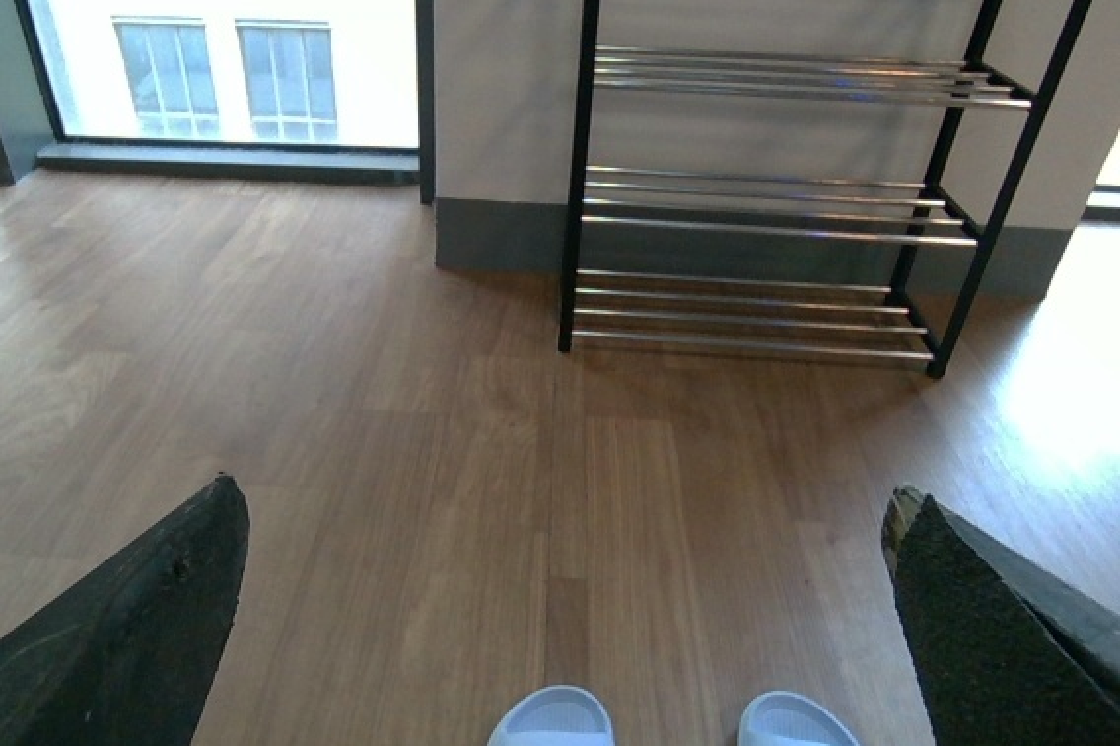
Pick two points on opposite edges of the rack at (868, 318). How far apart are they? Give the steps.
True span ≈ 48.2 cm
Opposite edges: (579, 84), (1043, 116)
Apparent span = sqrt((1043 - 579)^2 + (116 - 84)^2) = 465 px
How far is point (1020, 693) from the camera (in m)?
0.075
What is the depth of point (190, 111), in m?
1.672
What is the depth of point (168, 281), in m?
1.222
